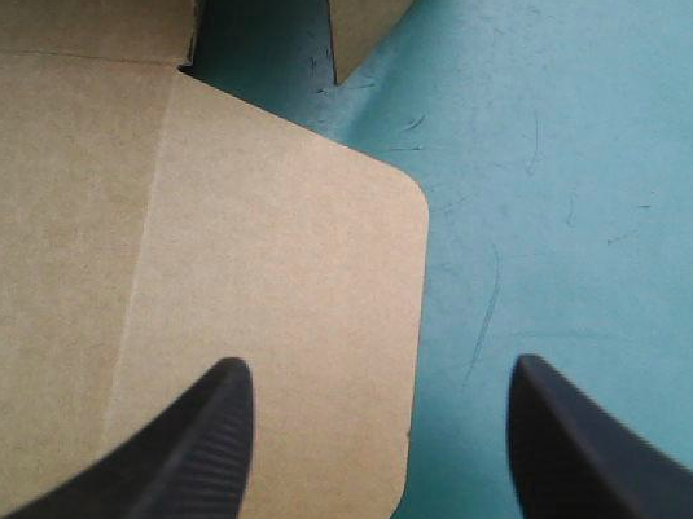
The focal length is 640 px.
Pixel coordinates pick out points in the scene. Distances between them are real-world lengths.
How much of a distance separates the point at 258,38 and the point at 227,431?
0.593 ft

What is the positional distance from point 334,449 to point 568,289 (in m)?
0.096

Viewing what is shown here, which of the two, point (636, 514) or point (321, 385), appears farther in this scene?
point (321, 385)

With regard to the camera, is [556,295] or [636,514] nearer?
[636,514]

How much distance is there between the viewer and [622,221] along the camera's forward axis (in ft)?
0.739

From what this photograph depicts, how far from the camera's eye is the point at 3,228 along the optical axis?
0.228 meters

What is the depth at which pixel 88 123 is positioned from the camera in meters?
0.236

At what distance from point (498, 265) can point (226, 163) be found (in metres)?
0.104

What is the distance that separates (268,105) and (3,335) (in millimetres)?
120

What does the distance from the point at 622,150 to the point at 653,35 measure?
1.99 inches

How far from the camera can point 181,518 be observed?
85mm

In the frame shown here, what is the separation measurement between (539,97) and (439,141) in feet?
0.138

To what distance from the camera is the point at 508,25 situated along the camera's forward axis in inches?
9.63

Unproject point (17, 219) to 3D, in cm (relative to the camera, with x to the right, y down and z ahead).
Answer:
(-11.4, -1.4, 22.8)

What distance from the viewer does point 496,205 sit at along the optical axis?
0.228 meters

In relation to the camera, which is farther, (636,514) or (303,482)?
(303,482)

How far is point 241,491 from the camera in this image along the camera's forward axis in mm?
117

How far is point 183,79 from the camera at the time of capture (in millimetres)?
240

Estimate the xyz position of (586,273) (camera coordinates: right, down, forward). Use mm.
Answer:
(83, 5, 221)

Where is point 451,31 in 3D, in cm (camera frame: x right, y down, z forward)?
(4.1, -8.9, 24.5)

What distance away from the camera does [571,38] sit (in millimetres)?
243
